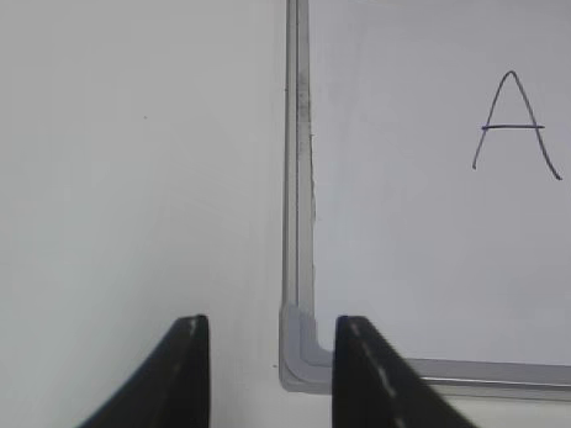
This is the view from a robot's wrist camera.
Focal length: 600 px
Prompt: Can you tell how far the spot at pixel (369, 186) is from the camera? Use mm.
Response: 400 millimeters.

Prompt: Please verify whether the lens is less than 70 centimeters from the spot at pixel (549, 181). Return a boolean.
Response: True

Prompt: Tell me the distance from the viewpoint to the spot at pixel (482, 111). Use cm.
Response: 45.4 centimeters.

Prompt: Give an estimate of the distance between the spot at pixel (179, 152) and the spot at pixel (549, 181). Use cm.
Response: 25.0 centimeters.

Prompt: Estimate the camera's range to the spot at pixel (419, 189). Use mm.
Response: 403 millimeters.

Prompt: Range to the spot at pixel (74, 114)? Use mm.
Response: 425 millimeters.

